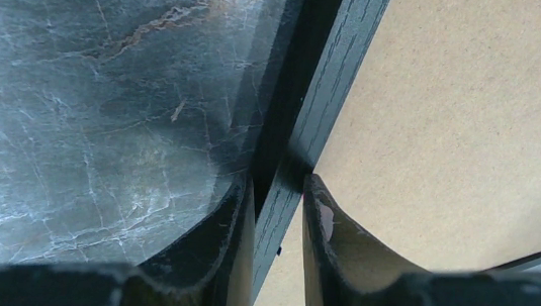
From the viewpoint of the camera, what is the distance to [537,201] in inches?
10.62

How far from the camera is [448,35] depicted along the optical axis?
0.136 m

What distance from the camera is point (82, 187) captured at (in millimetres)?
129

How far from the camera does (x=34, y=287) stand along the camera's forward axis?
0.034 meters

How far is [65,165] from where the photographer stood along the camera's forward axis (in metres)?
0.121

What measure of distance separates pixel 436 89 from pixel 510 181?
0.369 ft

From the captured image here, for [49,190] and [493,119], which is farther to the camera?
[493,119]

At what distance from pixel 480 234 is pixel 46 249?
0.781 ft

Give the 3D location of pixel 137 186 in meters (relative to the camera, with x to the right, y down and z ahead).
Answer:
(-0.041, 0.010, 0.137)

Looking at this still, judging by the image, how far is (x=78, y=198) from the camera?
5.16 inches

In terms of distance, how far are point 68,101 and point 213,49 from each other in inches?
1.51

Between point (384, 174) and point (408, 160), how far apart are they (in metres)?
0.011

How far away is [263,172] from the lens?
148mm

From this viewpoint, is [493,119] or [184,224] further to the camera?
[493,119]

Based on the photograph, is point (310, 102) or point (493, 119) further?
point (493, 119)

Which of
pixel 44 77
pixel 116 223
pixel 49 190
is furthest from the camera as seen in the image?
pixel 116 223

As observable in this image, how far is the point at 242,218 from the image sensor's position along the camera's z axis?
0.103 metres

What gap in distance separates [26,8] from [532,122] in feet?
0.663

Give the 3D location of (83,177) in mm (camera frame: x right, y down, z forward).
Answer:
(-53, 7, 126)

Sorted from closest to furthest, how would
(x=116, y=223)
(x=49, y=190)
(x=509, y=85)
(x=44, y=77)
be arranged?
(x=44, y=77), (x=49, y=190), (x=116, y=223), (x=509, y=85)

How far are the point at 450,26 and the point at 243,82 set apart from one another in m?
0.068

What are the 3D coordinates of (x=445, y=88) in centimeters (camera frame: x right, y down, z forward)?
(6.3, -2.3, 15.3)

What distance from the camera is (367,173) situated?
0.560ft
